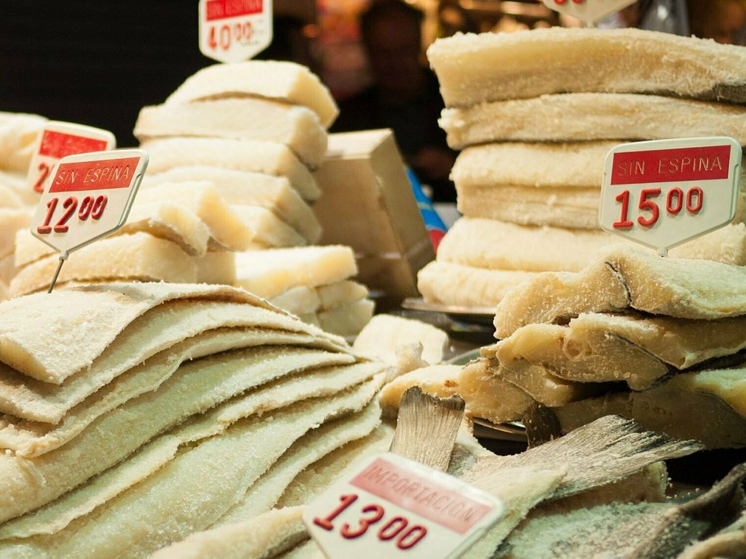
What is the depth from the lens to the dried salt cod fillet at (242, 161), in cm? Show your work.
Edge pixels: (141, 147), (315, 176)
True size parallel to the image plane: about 17.1 cm
Size in the image = sqrt((315 - 141)^2 + (176 - 147)^2) = 176 px
Focal length: about 1170 px
Depth = focal length * true size / size in the image = 1170 * 17.1 / 176 = 113.7 cm
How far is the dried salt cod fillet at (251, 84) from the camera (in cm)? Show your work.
Edge pixels: (176, 89), (338, 114)
True size parallel to the image plane: about 16.4 cm
Size in the image = sqrt((338 - 176)^2 + (114 - 89)^2) = 164 px
Depth = focal length * true size / size in the image = 1170 * 16.4 / 164 = 117.0 cm
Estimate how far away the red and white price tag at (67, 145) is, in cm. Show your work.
Edge pixels: (27, 186), (112, 133)
True size parallel to the image plane: about 8.8 cm
Size in the image = sqrt((112 - 27)^2 + (186 - 133)^2) = 100 px
Depth = focal length * true size / size in the image = 1170 * 8.8 / 100 = 103.0 cm
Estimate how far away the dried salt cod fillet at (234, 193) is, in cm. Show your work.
Edge pixels: (146, 176), (320, 233)
True size parallel to the image plane: about 17.2 cm
Size in the image = sqrt((320 - 146)^2 + (233 - 176)^2) = 183 px
Depth = focal length * true size / size in the image = 1170 * 17.2 / 183 = 110.0 cm
